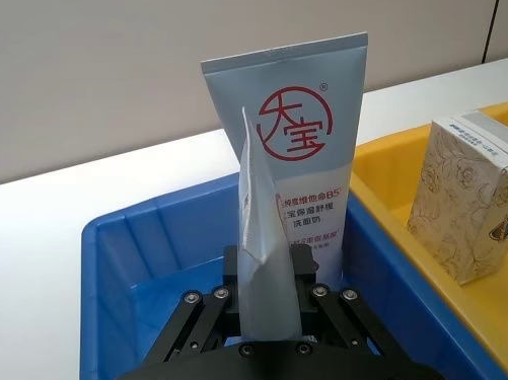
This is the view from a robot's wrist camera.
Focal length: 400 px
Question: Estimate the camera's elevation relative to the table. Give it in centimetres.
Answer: Approx. 25.1cm.

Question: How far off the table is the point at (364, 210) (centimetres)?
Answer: Approx. 7.4cm.

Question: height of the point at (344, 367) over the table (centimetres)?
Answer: Approx. 15.5cm.

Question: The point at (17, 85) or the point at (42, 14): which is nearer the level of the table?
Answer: The point at (17, 85).

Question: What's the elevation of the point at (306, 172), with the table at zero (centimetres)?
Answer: Approx. 12.3cm.

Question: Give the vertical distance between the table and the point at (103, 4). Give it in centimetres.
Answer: Approx. 14.7cm.

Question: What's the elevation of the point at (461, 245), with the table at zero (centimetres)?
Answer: Approx. 4.7cm.

